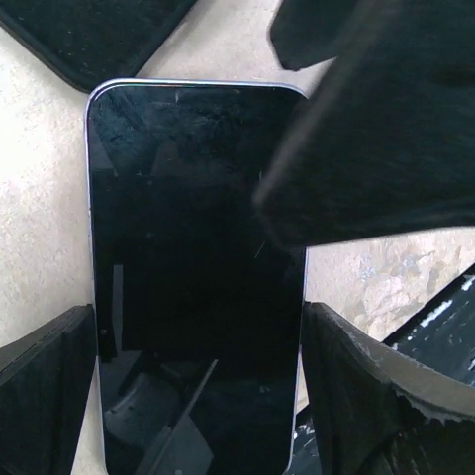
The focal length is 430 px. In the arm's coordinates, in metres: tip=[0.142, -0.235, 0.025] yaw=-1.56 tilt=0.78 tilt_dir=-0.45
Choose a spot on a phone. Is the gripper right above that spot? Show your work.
Phone: pixel (201, 287)
Going straight down, the gripper lands at: (201, 313)
Gap right in the image ~ -0.002 m
Gap up in the image ~ 0.011 m
Image right, in the arm's axes = (cos(yaw), sin(yaw)) = (cos(-1.56), sin(-1.56)) = (0.011, -1.000)
Image up, in the arm's axes = (-sin(yaw), cos(yaw)) = (1.000, 0.011)
Move = gap right * image right + gap up * image up = -0.002 * (0.011, -1.000) + 0.011 * (1.000, 0.011) = (0.011, 0.002) m
New position = tip + move = (0.142, -0.235) + (0.011, 0.002) = (0.153, -0.233) m
Distance to move = sqrt(0.011**2 + 0.002**2) = 0.011 m
Lined up (within 0.02 m)? 0.011 < 0.02, so yes
